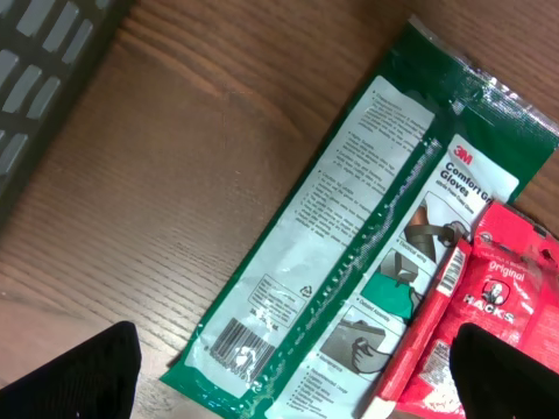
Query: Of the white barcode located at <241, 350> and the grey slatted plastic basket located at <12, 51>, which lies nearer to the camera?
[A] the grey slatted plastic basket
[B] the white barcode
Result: A
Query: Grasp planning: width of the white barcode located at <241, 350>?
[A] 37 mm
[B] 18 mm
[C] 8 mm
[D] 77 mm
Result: A
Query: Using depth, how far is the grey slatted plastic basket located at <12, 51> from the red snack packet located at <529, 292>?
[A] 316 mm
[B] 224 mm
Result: A
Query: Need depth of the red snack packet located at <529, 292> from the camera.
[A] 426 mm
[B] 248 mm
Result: B
